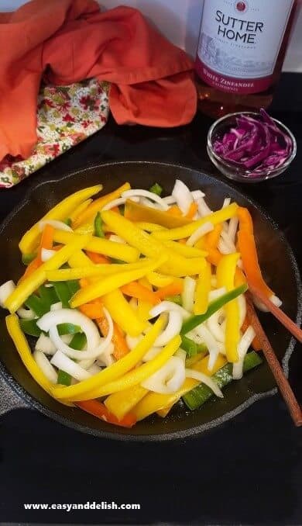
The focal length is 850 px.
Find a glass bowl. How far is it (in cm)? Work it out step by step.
Location: (235, 169)
Opposite edges: (207, 136), (287, 167)
Apparent size = √((287 − 207)² + (167 − 136)²) = 86 px
Physical size ≈ 9.0 cm
Distance = focal length × physical size / apparent size = 850 × 9.0 / 86 = 89.0 cm
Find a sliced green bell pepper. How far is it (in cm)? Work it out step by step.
Location: (220, 381)
Opposite edges: (185, 403), (258, 354)
Apparent size = √((258 − 185)² + (403 − 354)²) = 88 px
Physical size ≈ 7.7 cm
Distance = focal length × physical size / apparent size = 850 × 7.7 / 88 = 74.4 cm
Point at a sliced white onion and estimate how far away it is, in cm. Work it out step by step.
Location: (76, 320)
Opposite edges: (39, 319), (110, 339)
Apparent size = √((110 − 39)² + (339 − 319)²) = 74 px
Physical size ≈ 6.4 cm
Distance = focal length × physical size / apparent size = 850 × 6.4 / 74 = 73.5 cm
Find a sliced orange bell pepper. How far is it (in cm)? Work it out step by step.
Location: (252, 261)
Opposite edges: (240, 230), (268, 297)
Apparent size = √((268 − 240)² + (297 − 230)²) = 73 px
Physical size ≈ 6.8 cm
Distance = focal length × physical size / apparent size = 850 × 6.8 / 73 = 79.2 cm
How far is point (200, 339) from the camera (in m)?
0.754
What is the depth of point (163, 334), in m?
0.736
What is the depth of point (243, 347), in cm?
76.1
